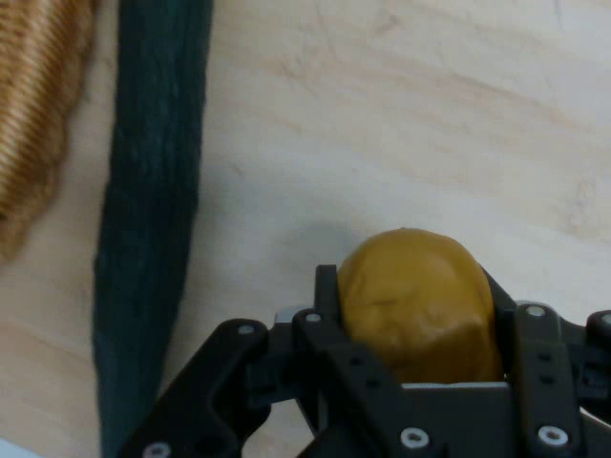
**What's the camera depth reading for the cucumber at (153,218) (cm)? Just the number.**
21.4

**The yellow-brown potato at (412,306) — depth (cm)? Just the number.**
14.8

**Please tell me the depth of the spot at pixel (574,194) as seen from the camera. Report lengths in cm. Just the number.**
22.9

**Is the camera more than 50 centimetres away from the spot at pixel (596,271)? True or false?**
false

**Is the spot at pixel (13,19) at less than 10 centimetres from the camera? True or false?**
false

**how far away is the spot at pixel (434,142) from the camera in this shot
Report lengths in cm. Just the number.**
23.7

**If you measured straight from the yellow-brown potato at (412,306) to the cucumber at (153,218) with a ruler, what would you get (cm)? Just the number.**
10.9

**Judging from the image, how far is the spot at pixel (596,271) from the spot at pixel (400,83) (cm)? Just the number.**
10.7

